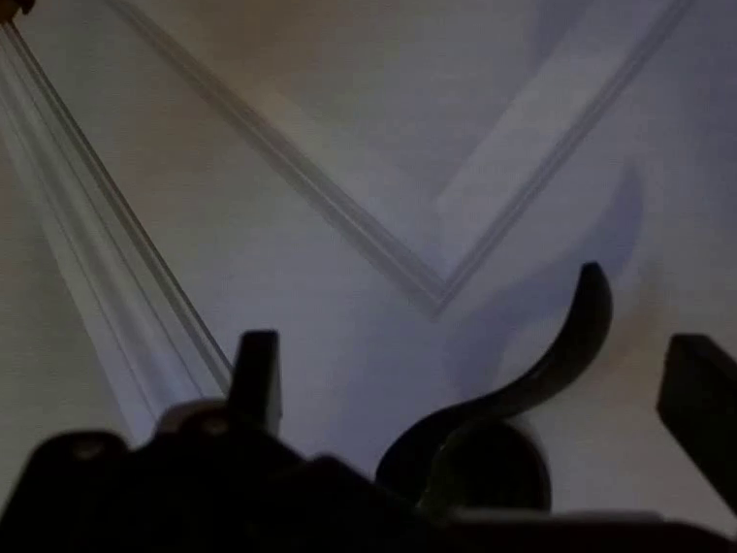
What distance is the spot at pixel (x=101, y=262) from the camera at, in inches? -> 21.4 in.
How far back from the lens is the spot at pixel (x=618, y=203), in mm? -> 310 mm.
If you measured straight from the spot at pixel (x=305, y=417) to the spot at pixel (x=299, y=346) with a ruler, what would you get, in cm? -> 4.2 cm.
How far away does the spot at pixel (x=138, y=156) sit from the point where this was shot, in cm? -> 59.3 cm.
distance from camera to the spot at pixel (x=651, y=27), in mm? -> 334 mm.
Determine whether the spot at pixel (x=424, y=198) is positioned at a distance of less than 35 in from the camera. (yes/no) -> Yes.
